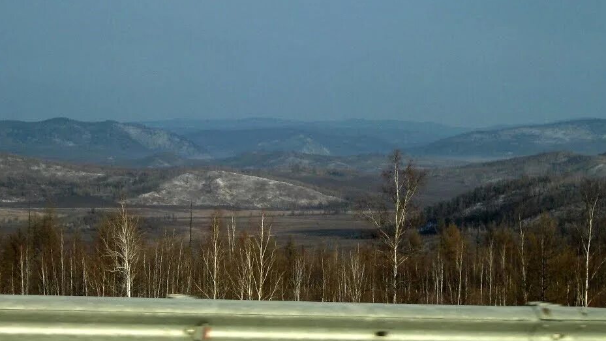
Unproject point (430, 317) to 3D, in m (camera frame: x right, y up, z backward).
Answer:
(0.62, -0.71, -3.81)

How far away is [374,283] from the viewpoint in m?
43.8

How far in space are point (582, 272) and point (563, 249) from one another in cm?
579

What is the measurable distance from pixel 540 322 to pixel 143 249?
35899 millimetres

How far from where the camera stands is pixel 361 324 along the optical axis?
378 centimetres

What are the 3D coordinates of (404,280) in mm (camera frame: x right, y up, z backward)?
(5517, -5974, -42595)

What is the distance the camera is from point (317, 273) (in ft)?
161

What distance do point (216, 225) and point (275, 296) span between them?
22.5 ft

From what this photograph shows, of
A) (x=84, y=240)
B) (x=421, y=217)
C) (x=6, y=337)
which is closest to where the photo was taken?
(x=6, y=337)

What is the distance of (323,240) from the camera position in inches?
3092

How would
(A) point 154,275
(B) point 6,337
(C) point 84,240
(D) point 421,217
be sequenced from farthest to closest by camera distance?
(C) point 84,240
(A) point 154,275
(D) point 421,217
(B) point 6,337

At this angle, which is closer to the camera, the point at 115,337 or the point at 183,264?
the point at 115,337

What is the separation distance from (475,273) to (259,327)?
50384 mm

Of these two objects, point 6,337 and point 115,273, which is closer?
point 6,337

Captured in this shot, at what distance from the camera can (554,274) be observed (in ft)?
116

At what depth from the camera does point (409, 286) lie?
42382 mm

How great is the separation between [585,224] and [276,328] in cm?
5176

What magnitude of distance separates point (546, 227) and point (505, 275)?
23.3 feet

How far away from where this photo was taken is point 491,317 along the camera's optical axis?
386 centimetres

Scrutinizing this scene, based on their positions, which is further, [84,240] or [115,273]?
[84,240]

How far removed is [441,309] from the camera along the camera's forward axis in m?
3.87

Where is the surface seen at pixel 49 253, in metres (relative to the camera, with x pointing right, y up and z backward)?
(-15.08, -4.95, -45.70)

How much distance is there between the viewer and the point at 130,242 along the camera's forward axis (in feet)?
97.6
